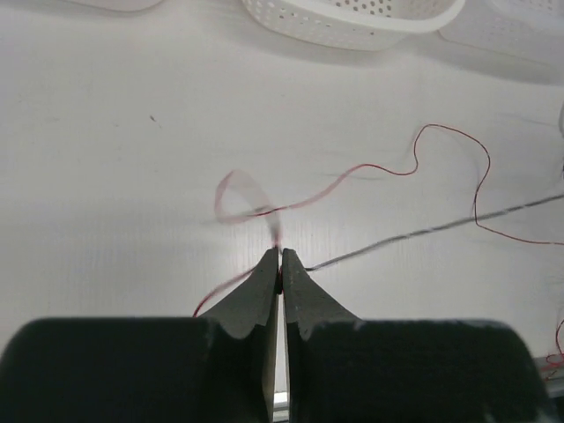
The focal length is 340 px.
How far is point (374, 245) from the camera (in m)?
0.38
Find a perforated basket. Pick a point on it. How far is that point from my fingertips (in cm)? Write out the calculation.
Where the fingertips would meet: pixel (269, 259), depth ≈ 14.9 cm
Perforated basket: pixel (345, 24), depth ≈ 30.5 cm
Forward = object depth - fingertip depth = 30.5 - 14.9 = 15.6 cm
Right of the fingertips ≈ 6.8 cm
Down from the fingertips ≈ -19.4 cm
Distance = √(forward² + right² + down²) = √(15.6² + 6.8² + (-19.4)²) = 25.8 cm
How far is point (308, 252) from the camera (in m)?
0.36
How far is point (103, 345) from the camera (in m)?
0.03
